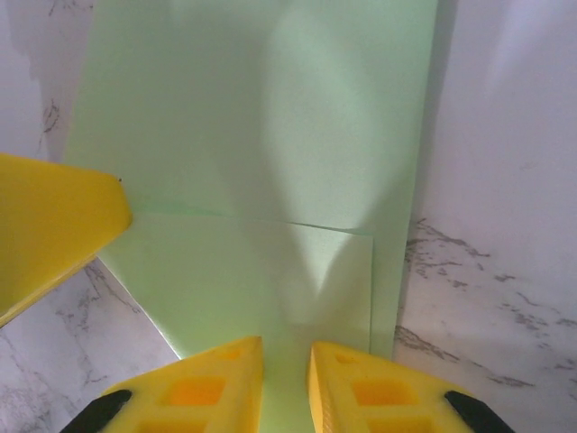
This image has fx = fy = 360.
In this picture, how far from the camera is the spot at pixel (576, 142)?
approximately 0.062 m
In this picture, how far from the camera is the spot at pixel (187, 313)?
approximately 0.109 m
Give me the depth of the spot at pixel (58, 269).
approximately 0.076 m
how far away is the spot at pixel (58, 269) from the spot at pixel (278, 52)
approximately 0.069 m
Report the depth value at the spot at pixel (247, 119).
approximately 0.090 m
Tell me the distance between the camera and the spot at pixel (278, 52).
approximately 0.084 m
Depth reading at the spot at pixel (214, 365)?
approximately 0.073 m
What distance separates the spot at pixel (9, 280) from the camera?
approximately 0.067 m
